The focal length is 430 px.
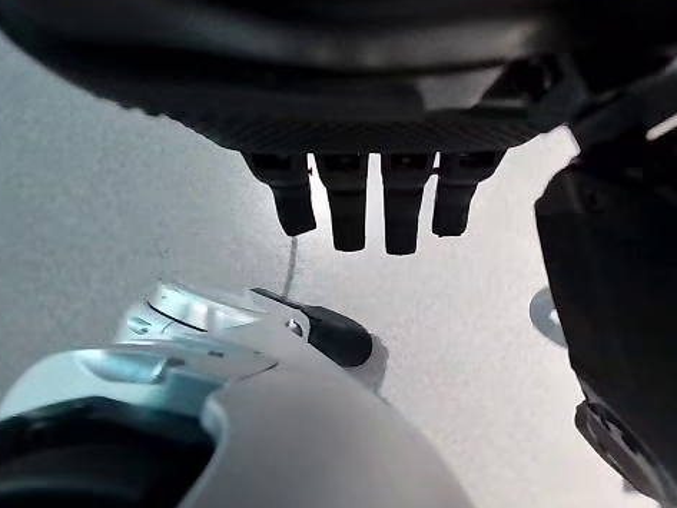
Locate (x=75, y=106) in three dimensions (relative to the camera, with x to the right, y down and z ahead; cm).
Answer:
(-32.1, -17.9, 59.7)

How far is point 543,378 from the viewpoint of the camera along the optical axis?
0.565 metres

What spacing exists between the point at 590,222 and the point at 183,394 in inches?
5.84

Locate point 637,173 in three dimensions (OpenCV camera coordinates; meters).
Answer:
(0.063, -0.017, 0.087)

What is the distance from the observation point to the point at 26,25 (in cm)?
4.6

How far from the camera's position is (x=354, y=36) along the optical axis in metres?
0.047

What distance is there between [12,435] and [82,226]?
0.556 metres

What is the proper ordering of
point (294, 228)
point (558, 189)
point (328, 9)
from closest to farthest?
point (328, 9), point (558, 189), point (294, 228)

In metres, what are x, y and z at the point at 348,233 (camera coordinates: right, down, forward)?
(0.004, -0.007, 0.144)

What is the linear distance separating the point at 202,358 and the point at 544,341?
0.505 meters

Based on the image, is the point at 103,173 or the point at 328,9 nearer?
the point at 328,9

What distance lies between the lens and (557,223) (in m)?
0.109

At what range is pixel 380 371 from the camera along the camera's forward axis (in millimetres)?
566

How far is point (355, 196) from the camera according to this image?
120mm

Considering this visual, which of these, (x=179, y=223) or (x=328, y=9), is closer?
(x=328, y=9)

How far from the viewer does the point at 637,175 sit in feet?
0.284

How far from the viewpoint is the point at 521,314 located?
0.573m

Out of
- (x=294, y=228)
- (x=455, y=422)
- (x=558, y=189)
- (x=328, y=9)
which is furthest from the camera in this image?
(x=455, y=422)

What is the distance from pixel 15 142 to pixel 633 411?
70.3 cm

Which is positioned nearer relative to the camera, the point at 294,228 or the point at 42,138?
the point at 294,228

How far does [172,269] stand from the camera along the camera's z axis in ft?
1.901

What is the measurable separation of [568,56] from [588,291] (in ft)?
0.250

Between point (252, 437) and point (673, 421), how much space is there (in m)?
0.120
